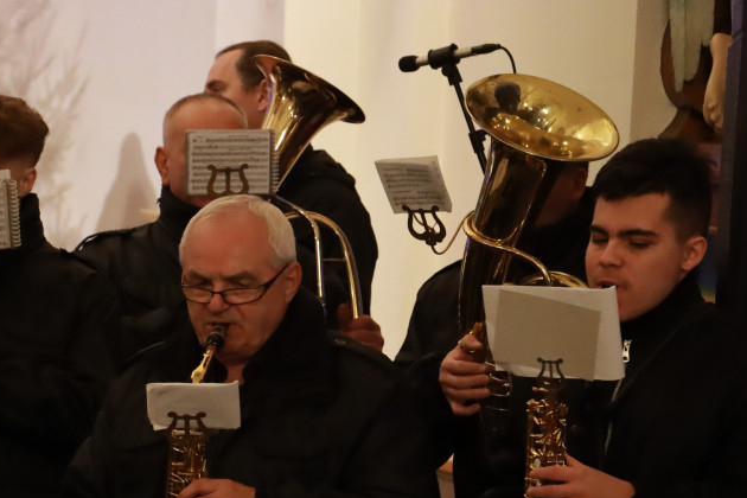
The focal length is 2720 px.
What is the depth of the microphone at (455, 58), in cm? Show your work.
Edge pixels: (400, 70), (500, 44)
Real span across the view ≈ 27.5 cm
Apparent span = √((500 − 400)² + (70 − 44)²) = 103 px
Distance from the camera = focal length × real span ÷ apparent span = 2720 × 27.5 ÷ 103 = 726.2 cm
